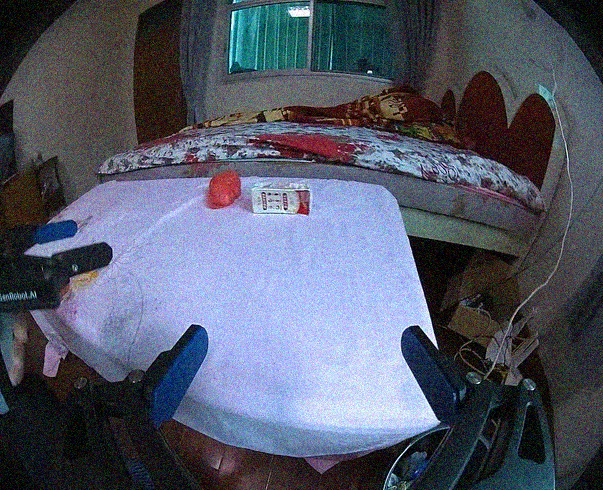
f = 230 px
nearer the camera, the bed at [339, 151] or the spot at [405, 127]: The bed at [339, 151]
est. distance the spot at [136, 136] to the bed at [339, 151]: 2.828 m
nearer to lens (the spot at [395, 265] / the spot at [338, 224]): The spot at [395, 265]
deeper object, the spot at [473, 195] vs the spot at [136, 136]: The spot at [136, 136]
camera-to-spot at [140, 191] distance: 0.558 m
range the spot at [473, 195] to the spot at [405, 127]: 0.810 m
